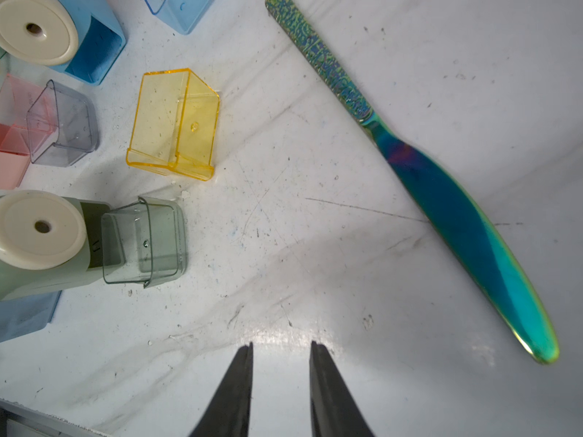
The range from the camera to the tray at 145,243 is 16.7 centimeters.
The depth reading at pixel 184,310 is 18.1 centimeters.
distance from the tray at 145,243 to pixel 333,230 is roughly 12.9 centimeters
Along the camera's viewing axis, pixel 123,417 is 20.2 centimeters out.
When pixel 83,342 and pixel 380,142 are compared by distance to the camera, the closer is pixel 380,142.
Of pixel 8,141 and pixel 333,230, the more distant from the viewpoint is pixel 8,141.
